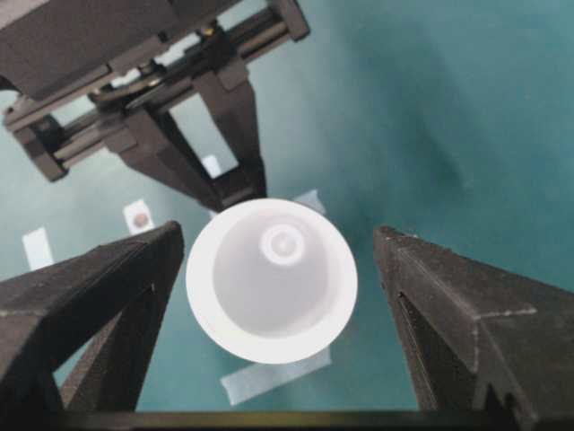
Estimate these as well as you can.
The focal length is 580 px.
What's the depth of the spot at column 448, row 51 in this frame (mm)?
383 mm
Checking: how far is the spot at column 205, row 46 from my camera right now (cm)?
23.5 cm
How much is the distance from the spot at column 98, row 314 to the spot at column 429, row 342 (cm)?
6.9 cm
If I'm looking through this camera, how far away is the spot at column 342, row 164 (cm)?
38.1 cm
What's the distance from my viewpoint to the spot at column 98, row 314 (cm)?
10.6 cm
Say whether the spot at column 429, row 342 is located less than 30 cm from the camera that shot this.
yes
